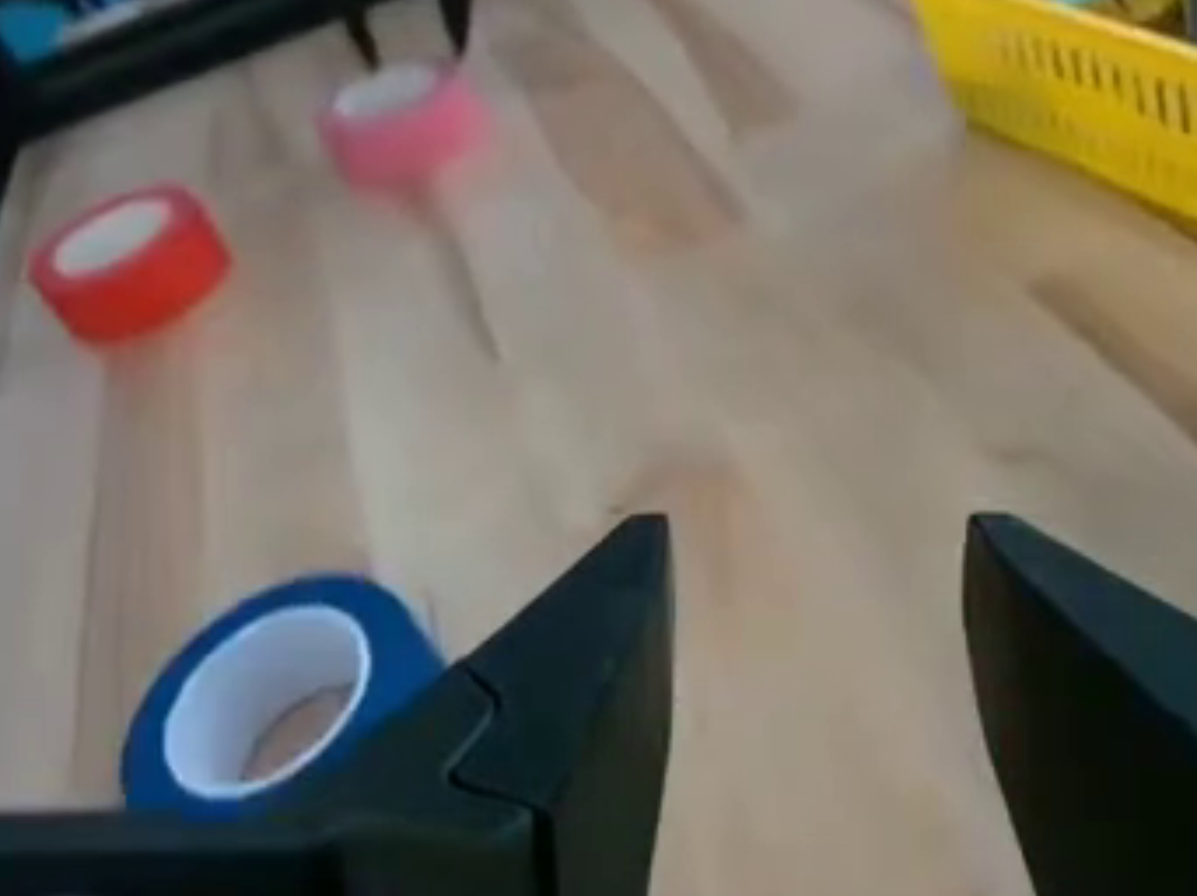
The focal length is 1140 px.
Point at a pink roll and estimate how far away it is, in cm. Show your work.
Location: (404, 120)
Opposite edges: (333, 158), (468, 91)
Size in the image = √((468 − 333)² + (158 − 91)²) = 151 px
Real size ≈ 5.7 cm
Distance from the camera = focal length × real size ÷ size in the image = 1140 × 5.7 ÷ 151 = 43.0 cm
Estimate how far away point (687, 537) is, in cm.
25.9
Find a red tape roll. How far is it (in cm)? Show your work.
Location: (131, 264)
Opposite edges: (56, 314), (205, 215)
Size in the image = √((205 − 56)² + (314 − 215)²) = 179 px
Real size ≈ 5.9 cm
Distance from the camera = focal length × real size ÷ size in the image = 1140 × 5.9 ÷ 179 = 37.6 cm
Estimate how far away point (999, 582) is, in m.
0.102
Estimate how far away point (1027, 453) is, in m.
0.253
